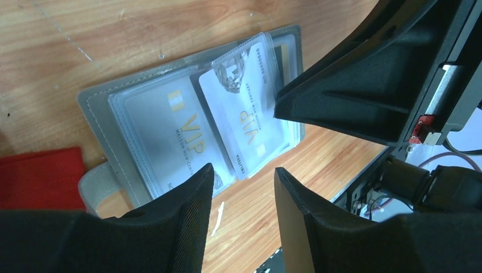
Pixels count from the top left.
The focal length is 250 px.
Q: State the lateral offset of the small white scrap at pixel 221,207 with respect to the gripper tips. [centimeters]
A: Best guess: 2.0 cm left.
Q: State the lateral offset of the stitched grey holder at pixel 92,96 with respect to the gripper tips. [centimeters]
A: Best guess: 7.6 cm left.
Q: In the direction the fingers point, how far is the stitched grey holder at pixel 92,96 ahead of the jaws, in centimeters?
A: Still 1.1 cm.
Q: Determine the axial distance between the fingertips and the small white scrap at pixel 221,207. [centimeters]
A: Looks like 0.9 cm.
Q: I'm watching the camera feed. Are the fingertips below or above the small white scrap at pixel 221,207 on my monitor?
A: The fingertips appear above the small white scrap at pixel 221,207 in the picture.
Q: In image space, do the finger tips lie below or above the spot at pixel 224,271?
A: In the picture, the finger tips are above the spot at pixel 224,271.
